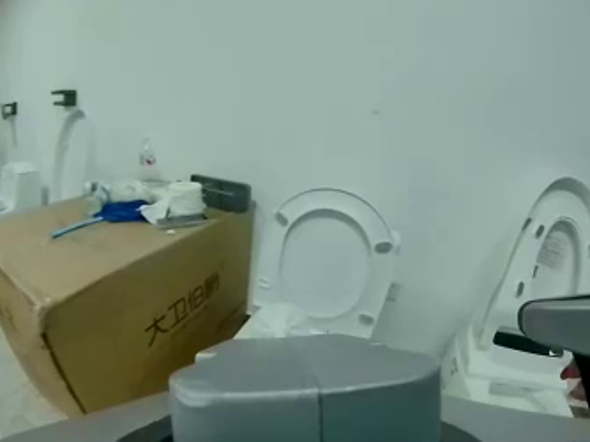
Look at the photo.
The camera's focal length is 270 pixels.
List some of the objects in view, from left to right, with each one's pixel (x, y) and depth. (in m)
blue brush: [124, 211], 0.759 m
clear plastic bottle: [147, 170], 1.064 m
white toilet: [325, 262], 0.703 m

